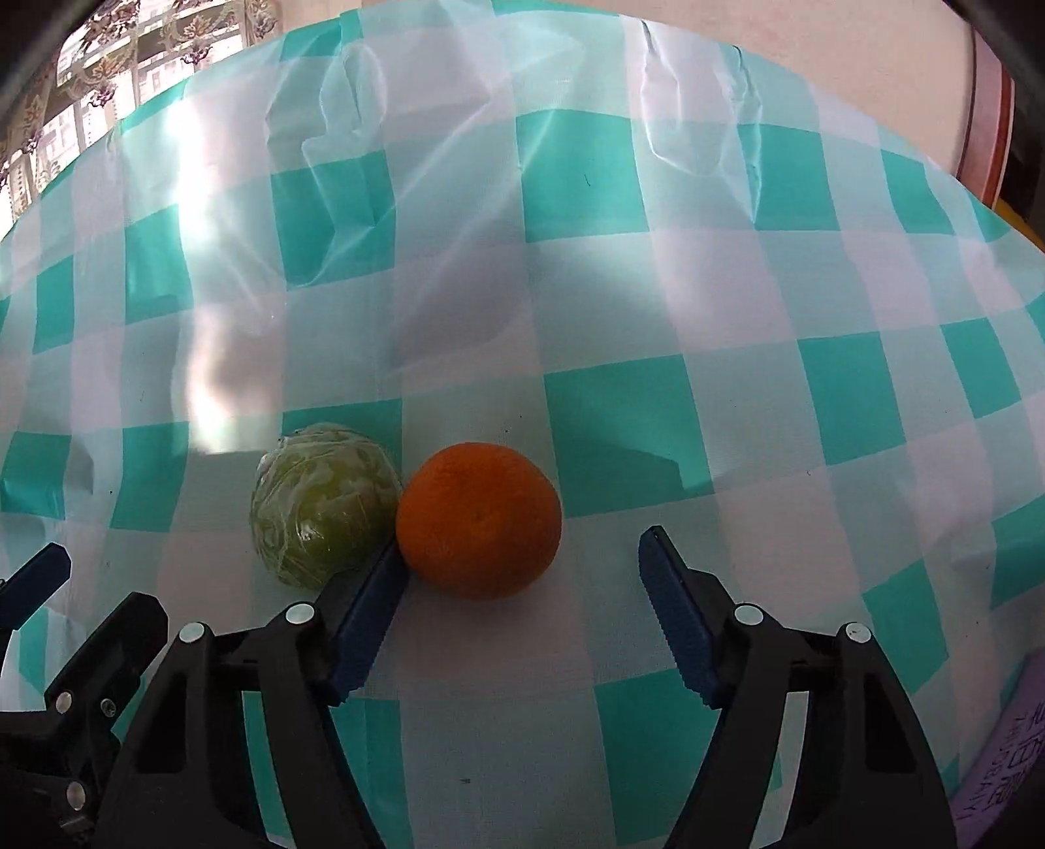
Operator: The green fruit at pixel (324, 499) is not as close as the small orange at pixel (481, 517) to which side edge of the photo, left or right?
Options: left | right
Robot: right
Operator: Suppose a toy car drives from the green fruit at pixel (324, 499) straight to the photo's right side. Does it have to cross the middle of the photo?
Options: no | yes
Robot: yes
